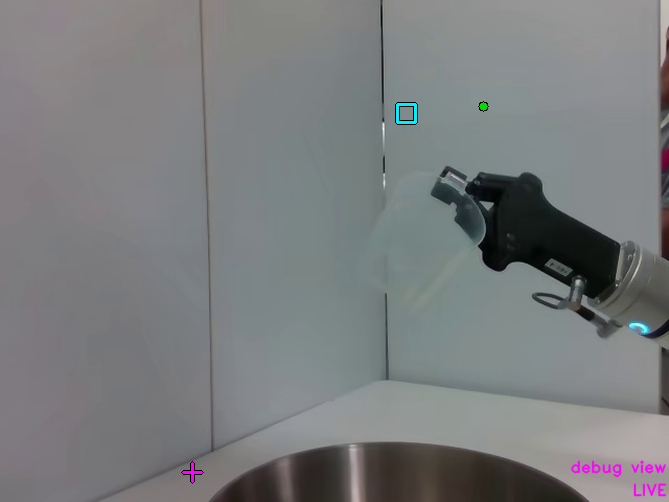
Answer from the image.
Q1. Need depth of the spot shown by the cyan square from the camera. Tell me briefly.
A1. It's 103.2 cm away.

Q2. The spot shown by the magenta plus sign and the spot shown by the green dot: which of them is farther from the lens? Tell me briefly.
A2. The spot shown by the green dot, I'd say.

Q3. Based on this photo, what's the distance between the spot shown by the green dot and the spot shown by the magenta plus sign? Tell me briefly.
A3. Best guess: 65.3 cm.

